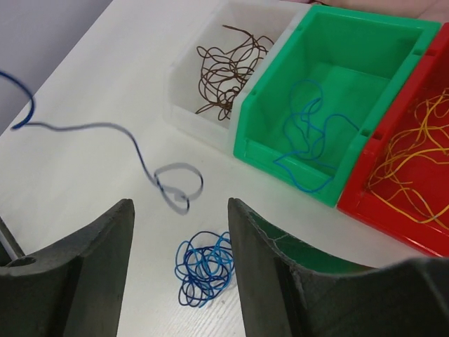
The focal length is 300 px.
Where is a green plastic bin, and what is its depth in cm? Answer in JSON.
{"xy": [353, 50], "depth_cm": 33.5}
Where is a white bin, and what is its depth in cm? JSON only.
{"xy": [269, 19], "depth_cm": 37.6}
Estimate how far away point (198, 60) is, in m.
0.397
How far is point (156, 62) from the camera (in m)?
0.519
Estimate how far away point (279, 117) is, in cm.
36.8
